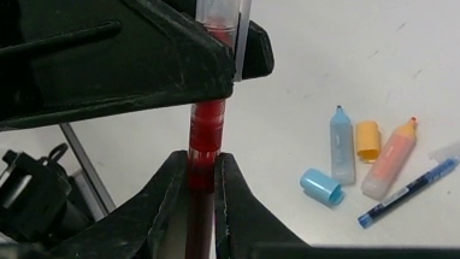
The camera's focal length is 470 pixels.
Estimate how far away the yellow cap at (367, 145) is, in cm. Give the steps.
True span ≈ 4.5 cm
Edges: (367, 121), (367, 162)
Span in pixels = 162 - 121 = 41 px
Distance from the camera = focal length · true span / span in pixels = 470 · 4.5 / 41 = 51.6 cm
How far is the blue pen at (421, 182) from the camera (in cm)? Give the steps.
True span ≈ 11.9 cm
Edges: (361, 223), (459, 158)
Span in pixels = √((459 - 361)² + (223 - 158)²) = 118 px
Distance from the camera = focal length · true span / span in pixels = 470 · 11.9 / 118 = 47.4 cm
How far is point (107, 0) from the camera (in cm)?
13.2
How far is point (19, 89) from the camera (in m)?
0.154
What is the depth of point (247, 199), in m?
0.105
